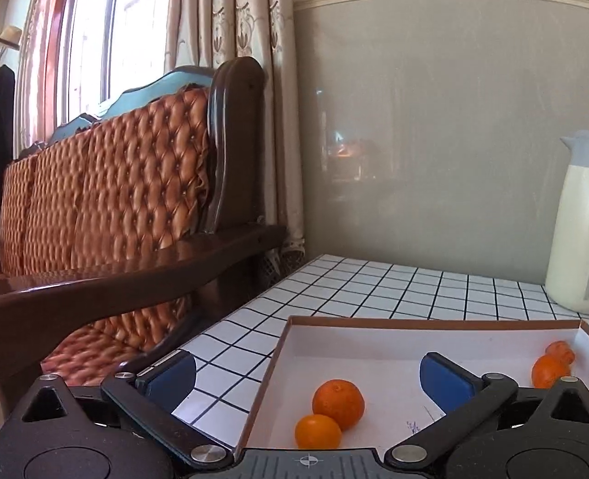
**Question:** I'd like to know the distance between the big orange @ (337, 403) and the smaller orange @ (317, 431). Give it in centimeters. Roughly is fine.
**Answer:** That's roughly 3 centimeters.

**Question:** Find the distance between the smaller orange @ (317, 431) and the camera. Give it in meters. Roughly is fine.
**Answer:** Close to 0.20 meters.

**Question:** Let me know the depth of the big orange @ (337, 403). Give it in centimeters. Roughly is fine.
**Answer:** It's roughly 22 centimeters from the lens.

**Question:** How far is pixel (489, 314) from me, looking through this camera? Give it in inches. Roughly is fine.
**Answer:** I'd say 16 inches.

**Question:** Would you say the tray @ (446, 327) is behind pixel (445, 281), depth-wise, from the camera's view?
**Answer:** no

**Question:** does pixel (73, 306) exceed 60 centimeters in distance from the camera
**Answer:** no

